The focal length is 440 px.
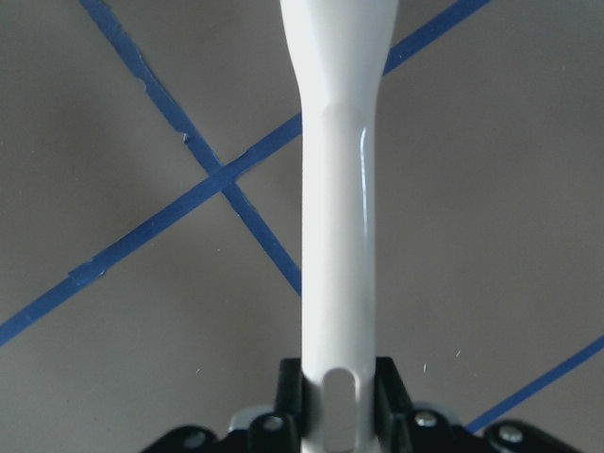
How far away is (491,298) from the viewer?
0.944 ft

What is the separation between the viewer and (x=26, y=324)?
0.25 meters

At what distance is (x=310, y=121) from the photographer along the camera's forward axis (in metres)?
0.14

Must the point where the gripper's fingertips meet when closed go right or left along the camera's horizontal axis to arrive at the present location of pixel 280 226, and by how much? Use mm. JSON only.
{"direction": "left", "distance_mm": 27}

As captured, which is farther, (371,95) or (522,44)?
(522,44)

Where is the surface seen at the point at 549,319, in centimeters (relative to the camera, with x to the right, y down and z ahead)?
(16.6, 6.6, 29.8)

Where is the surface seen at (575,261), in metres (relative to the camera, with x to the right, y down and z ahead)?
(0.178, 0.026, 0.289)

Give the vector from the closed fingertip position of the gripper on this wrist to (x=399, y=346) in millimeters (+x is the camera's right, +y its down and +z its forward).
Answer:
(50, 21, 128)

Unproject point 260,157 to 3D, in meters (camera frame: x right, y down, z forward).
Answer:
(-0.026, -0.037, 0.244)

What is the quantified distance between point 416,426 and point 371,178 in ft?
0.24

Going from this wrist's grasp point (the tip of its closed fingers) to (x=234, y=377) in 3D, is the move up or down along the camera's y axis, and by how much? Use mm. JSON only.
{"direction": "down", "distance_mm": 39}

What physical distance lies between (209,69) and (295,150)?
0.204ft

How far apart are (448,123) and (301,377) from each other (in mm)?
177

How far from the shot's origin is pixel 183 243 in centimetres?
25.1

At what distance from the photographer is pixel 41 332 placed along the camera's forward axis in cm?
25.4

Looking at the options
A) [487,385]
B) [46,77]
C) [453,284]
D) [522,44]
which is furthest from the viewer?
[487,385]

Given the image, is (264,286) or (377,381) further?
(264,286)

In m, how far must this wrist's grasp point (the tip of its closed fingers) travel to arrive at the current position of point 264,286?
0.11

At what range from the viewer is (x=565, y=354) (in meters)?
0.31

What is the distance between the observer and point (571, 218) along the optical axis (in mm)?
281

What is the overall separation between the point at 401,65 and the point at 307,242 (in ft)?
0.48

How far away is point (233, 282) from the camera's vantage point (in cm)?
26.1

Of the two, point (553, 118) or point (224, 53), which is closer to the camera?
point (224, 53)

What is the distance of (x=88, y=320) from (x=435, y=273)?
0.699ft

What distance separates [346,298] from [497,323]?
0.20m

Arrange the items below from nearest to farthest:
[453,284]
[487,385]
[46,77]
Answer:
[46,77] < [453,284] < [487,385]

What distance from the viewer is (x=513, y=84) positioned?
25.3 cm
